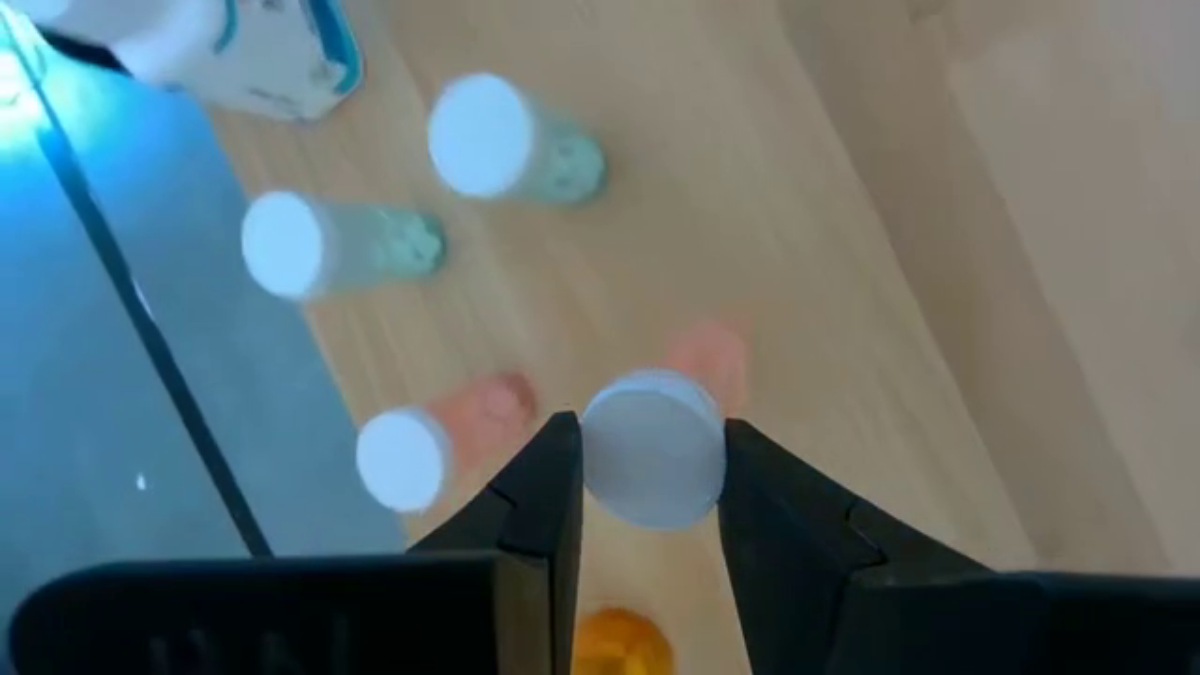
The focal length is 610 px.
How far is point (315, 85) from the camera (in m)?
0.196
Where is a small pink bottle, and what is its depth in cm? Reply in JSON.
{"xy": [426, 441], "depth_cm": 15.3}
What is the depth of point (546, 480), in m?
0.077
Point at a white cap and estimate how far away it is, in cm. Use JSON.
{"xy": [651, 422], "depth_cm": 9.9}
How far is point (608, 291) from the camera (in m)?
0.196
